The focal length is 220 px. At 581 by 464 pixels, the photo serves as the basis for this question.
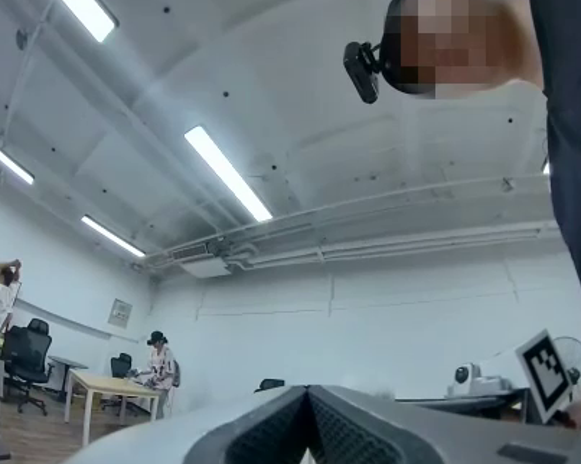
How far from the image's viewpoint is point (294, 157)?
295.4 cm

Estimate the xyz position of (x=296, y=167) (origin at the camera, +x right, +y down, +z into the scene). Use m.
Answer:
(0.076, -0.904, 3.076)

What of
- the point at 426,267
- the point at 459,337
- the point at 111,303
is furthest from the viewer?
the point at 111,303

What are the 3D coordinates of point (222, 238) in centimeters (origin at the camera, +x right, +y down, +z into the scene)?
(-118.2, 9.4, 375.0)

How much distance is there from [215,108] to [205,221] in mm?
2018

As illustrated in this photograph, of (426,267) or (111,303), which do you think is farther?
(111,303)

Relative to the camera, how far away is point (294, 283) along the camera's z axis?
346.9cm

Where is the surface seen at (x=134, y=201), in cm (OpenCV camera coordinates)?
(-274.9, -64.5, 350.4)

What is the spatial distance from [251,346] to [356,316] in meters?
1.729

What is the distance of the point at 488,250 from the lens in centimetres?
249.4

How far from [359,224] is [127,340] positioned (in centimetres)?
546.5

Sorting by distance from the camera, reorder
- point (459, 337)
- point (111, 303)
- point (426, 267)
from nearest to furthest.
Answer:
point (459, 337) < point (426, 267) < point (111, 303)

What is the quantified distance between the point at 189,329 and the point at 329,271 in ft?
9.655

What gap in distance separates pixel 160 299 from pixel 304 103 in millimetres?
4974

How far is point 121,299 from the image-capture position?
13.409 ft

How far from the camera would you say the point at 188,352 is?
3495 mm

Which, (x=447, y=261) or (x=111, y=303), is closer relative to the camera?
(x=447, y=261)

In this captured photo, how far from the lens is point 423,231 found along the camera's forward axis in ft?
9.650

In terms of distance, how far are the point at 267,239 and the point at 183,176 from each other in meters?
1.787

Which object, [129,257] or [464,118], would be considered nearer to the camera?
[464,118]

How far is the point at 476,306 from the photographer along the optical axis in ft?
7.127

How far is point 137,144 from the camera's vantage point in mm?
2455

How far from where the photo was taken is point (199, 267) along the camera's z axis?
12.541 ft
